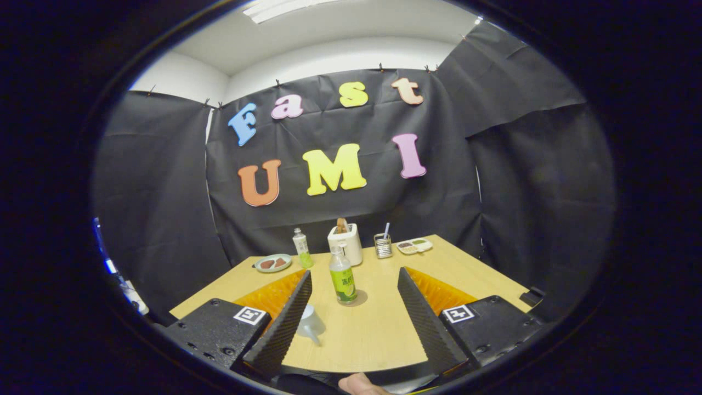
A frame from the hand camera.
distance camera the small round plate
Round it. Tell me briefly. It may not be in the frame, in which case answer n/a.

Relative to the camera, the small round plate sits at a depth of 75 centimeters.

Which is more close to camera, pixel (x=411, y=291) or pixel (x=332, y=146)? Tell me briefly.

Of pixel (x=411, y=291) and pixel (x=332, y=146), the camera is closer to pixel (x=411, y=291).

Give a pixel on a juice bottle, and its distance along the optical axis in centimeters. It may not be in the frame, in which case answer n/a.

(x=342, y=279), 42 centimeters

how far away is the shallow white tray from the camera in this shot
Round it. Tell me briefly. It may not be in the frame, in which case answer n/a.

The camera is separated from the shallow white tray by 74 centimeters.

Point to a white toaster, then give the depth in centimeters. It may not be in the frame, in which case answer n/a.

(x=346, y=243), 68 centimeters

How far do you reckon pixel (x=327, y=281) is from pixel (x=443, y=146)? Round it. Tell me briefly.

Between pixel (x=327, y=281) and pixel (x=443, y=146), the distance is 104 centimeters.

